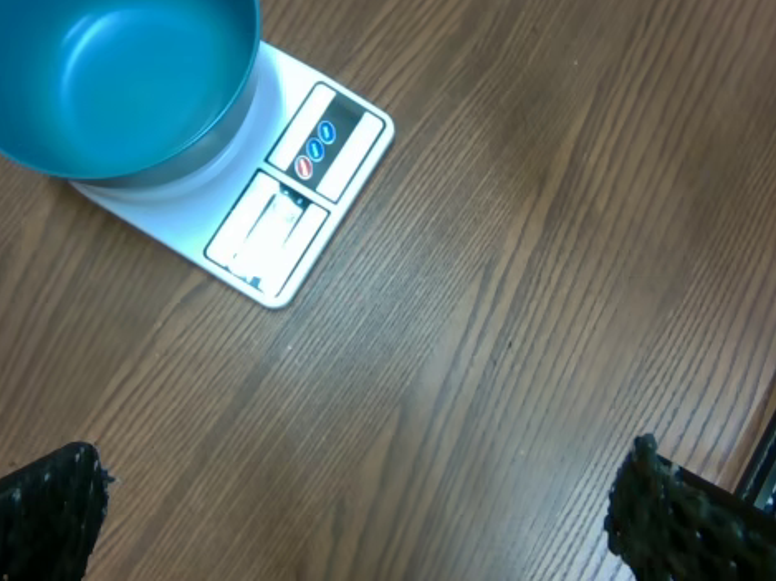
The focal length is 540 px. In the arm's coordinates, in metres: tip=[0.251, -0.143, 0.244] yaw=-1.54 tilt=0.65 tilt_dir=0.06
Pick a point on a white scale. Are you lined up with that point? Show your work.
White scale: at (245, 216)
Going straight down, the gripper lands at: (371, 415)
Gap right in the picture ≈ -0.082 m
Gap up in the picture ≈ 0.124 m
Picture right, in the arm's axes = (cos(yaw), sin(yaw)) = (cos(-1.54), sin(-1.54)) = (0.031, -1.000)
Picture up, in the arm's axes = (-sin(yaw), cos(yaw)) = (1.000, 0.031)
Move = gap right · picture right + gap up · picture up = -0.082 · (0.031, -1.000) + 0.124 · (1.000, 0.031) = (0.121, 0.086) m
Goal = tip + move = (0.251, -0.143) + (0.121, 0.086) = (0.372, -0.057) m
Distance to move = √(0.121² + 0.086²) = 0.148 m
Lined up (within 0.02 m)? 0.148 ≥ 0.02, so no
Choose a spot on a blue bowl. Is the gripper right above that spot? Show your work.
Blue bowl: at (98, 70)
Going straight down, the gripper lands at: (371, 415)
Gap right in the picture ≈ -0.177 m
Gap up in the picture ≈ 0.213 m
Picture right, in the arm's axes = (cos(yaw), sin(yaw)) = (cos(-1.54), sin(-1.54)) = (0.031, -1.000)
Picture up, in the arm's axes = (-sin(yaw), cos(yaw)) = (1.000, 0.031)
Move = gap right · picture right + gap up · picture up = -0.177 · (0.031, -1.000) + 0.213 · (1.000, 0.031) = (0.208, 0.184) m
Goal = tip + move = (0.251, -0.143) + (0.208, 0.184) = (0.459, 0.041) m
Distance to move = √(0.208² + 0.184²) = 0.278 m
Lined up (within 0.02 m)? 0.278 ≥ 0.02, so no
